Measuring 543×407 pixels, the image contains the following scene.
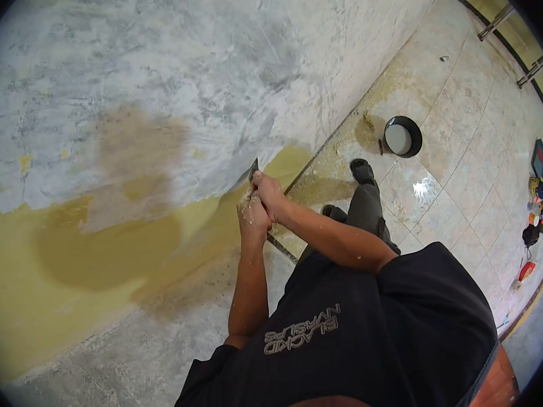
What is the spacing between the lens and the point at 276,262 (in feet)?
3.975

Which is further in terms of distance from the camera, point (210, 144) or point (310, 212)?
point (310, 212)

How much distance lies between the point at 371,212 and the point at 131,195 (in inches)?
25.64

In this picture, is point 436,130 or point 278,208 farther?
point 436,130

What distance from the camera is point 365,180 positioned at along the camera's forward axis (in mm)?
1170

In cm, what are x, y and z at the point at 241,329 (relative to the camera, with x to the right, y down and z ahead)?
(-5.9, 25.7, 36.5)

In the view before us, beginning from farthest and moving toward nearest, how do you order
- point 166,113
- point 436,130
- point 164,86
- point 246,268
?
1. point 436,130
2. point 246,268
3. point 166,113
4. point 164,86

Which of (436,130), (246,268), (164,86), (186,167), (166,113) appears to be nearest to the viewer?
(164,86)

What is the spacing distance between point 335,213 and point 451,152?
0.969m

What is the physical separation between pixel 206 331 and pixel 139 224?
0.530 meters

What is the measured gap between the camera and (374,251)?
0.336m

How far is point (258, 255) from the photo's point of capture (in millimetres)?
394

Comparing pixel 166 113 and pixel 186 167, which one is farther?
pixel 186 167

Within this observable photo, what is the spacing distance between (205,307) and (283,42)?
2.695ft

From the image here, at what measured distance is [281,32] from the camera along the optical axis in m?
0.208

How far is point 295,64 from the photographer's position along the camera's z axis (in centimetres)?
29.8

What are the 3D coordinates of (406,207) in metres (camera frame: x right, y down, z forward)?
(0.878, 0.024, 1.150)

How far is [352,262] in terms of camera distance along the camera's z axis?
0.354m

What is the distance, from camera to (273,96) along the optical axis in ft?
1.090

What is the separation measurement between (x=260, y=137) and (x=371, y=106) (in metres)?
1.072

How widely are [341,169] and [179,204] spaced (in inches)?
43.52

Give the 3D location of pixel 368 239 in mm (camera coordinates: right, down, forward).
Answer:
(179, 65, 349)

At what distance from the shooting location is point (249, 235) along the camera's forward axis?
0.389 m
